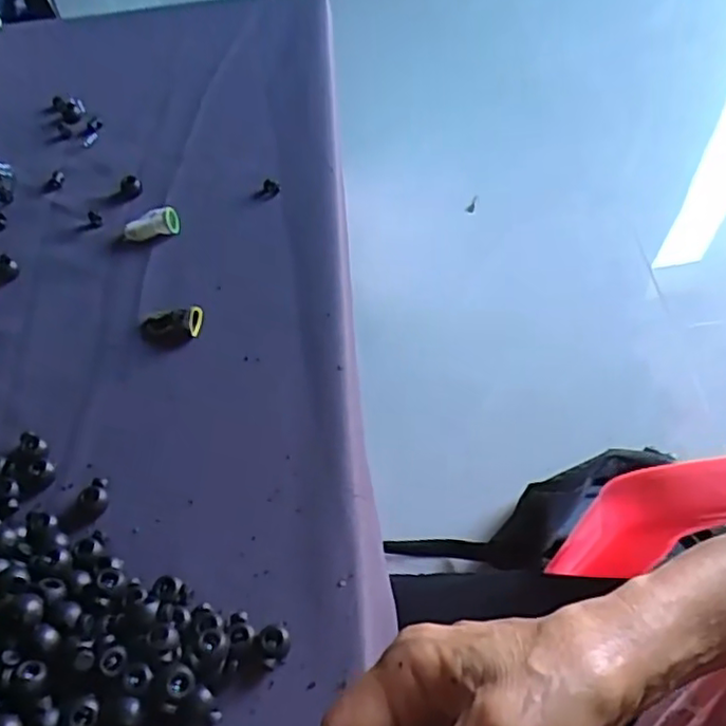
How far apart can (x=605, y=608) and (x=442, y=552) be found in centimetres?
63.7

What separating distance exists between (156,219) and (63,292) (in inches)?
3.09

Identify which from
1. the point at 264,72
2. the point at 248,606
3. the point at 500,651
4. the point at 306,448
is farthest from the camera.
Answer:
the point at 264,72

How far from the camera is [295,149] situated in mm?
502

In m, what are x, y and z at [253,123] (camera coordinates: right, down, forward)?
(-0.085, -0.185, 0.523)

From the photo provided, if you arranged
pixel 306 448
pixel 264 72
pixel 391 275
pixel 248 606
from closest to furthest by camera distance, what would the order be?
pixel 248 606, pixel 306 448, pixel 264 72, pixel 391 275

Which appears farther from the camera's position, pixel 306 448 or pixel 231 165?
pixel 231 165

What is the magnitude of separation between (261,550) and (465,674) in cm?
14.8

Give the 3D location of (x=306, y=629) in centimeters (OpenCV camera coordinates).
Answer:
(-2.7, 12.8, 32.5)

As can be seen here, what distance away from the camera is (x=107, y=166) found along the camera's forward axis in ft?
1.673

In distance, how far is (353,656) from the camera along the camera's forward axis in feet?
1.042

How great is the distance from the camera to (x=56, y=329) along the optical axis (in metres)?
0.435

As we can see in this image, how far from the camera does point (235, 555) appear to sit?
0.347 metres

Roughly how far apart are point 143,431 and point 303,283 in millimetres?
137

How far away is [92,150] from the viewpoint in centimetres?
52.1

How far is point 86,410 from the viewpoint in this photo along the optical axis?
399 mm

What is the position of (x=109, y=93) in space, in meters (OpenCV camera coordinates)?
(-0.205, -0.217, 0.545)

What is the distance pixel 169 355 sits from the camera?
41.6 cm

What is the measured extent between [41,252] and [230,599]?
28.6cm

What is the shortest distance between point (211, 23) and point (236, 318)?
29.5cm

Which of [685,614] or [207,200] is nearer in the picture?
[685,614]

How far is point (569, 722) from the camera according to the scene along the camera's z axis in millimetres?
213

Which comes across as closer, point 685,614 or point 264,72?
point 685,614
